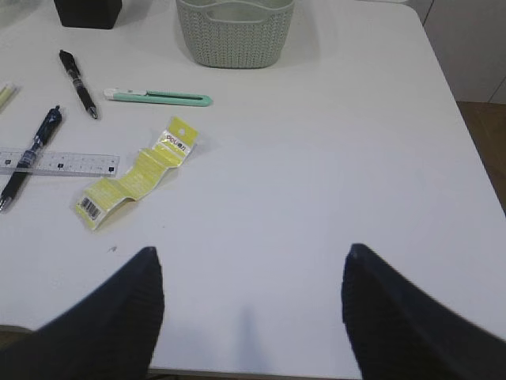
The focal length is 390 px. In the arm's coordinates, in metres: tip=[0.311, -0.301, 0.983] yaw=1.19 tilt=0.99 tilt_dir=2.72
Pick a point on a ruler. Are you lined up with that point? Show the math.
Ruler: pixel (51, 162)
Where the gripper would land if lowered vertically: (231, 358)
Gap right in the picture ≈ -0.190 m
Gap up in the picture ≈ 0.192 m
Picture right, in the arm's axes = (cos(yaw), sin(yaw)) = (cos(1.19), sin(1.19)) = (0.372, 0.928)
Picture up, in the arm's axes = (-sin(yaw), cos(yaw)) = (-0.928, 0.372)
Move = gap right · picture right + gap up · picture up = -0.190 · (0.372, 0.928) + 0.192 · (-0.928, 0.372) = (-0.249, -0.105) m
New position = tip + move = (0.311, -0.301) + (-0.249, -0.105) = (0.062, -0.406) m
Length of the move = √((-0.249)² + (-0.105)²) = 0.270 m
Lined up (within 0.02 m)? 0.270 ≥ 0.02, so no
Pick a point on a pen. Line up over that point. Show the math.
Pen: pixel (51, 122)
Where the gripper would land if lowered vertically: (231, 358)
Gap right in the picture ≈ -0.205 m
Gap up in the picture ≈ 0.249 m
Picture right, in the arm's axes = (cos(yaw), sin(yaw)) = (cos(1.19), sin(1.19)) = (0.372, 0.928)
Picture up, in the arm's axes = (-sin(yaw), cos(yaw)) = (-0.928, 0.372)
Move = gap right · picture right + gap up · picture up = -0.205 · (0.372, 0.928) + 0.249 · (-0.928, 0.372) = (-0.307, -0.098) m
New position = tip + move = (0.311, -0.301) + (-0.307, -0.098) = (0.004, -0.399) m
Length of the move = √((-0.307)² + (-0.098)²) = 0.322 m
Lined up before moving (within 0.02 m)? 0.322 ≥ 0.02, so no
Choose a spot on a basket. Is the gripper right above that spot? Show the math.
Basket: pixel (229, 33)
Where the gripper would land if lowered vertically: (231, 358)
Gap right in the picture ≈ -0.007 m
Gap up in the picture ≈ 0.359 m
Picture right, in the arm's axes = (cos(yaw), sin(yaw)) = (cos(1.19), sin(1.19)) = (0.372, 0.928)
Picture up, in the arm's axes = (-sin(yaw), cos(yaw)) = (-0.928, 0.372)
Move = gap right · picture right + gap up · picture up = -0.007 · (0.372, 0.928) + 0.359 · (-0.928, 0.372) = (-0.336, 0.127) m
New position = tip + move = (0.311, -0.301) + (-0.336, 0.127) = (-0.025, -0.174) m
Length of the move = √((-0.336)² + 0.127²) = 0.359 m
Lined up (within 0.02 m)? 0.359 ≥ 0.02, so no
